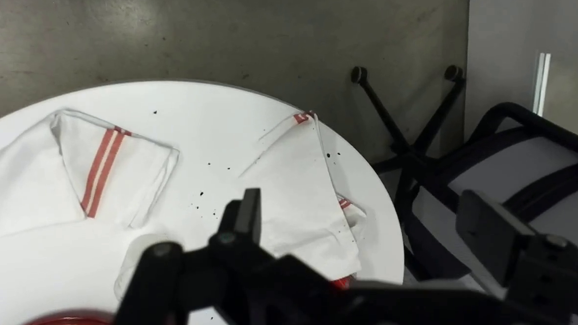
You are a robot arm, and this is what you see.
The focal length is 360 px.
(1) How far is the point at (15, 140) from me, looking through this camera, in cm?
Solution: Looks like 48.2 centimeters.
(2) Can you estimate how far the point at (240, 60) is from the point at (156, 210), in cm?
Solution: Roughly 79.1 centimeters.
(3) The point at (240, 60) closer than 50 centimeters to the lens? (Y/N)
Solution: N
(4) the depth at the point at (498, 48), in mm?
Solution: It's about 1271 millimeters away.
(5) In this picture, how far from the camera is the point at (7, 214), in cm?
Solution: That's 50.5 centimeters.
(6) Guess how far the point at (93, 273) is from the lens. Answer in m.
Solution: About 0.571 meters.
